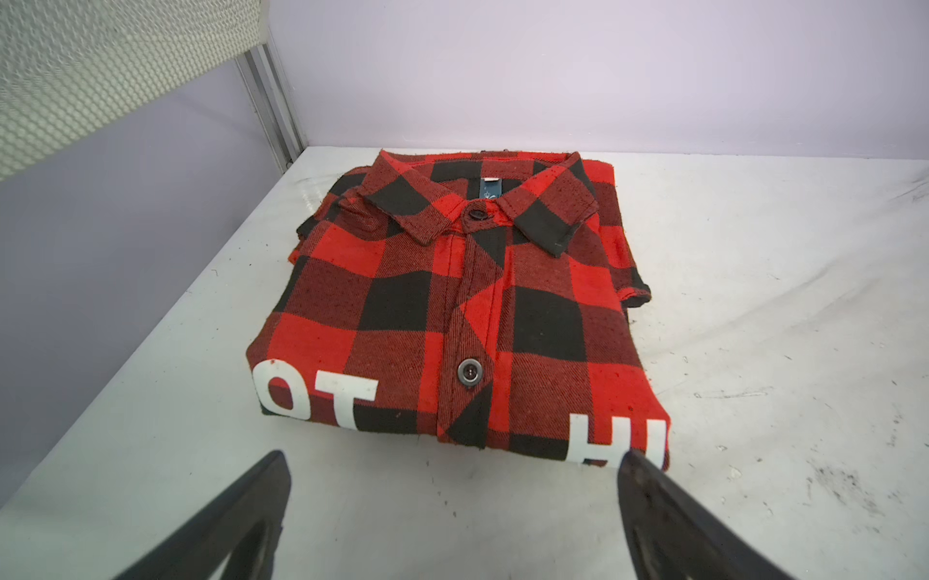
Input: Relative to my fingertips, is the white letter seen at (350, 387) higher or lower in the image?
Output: The white letter seen at (350, 387) is higher in the image.
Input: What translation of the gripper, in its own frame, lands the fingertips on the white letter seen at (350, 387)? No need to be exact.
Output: It's 5cm left, 2cm down and 6cm forward in the gripper's frame.
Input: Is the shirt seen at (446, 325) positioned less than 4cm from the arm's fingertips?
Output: nope
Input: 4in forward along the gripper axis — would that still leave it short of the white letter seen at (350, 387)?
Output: nope
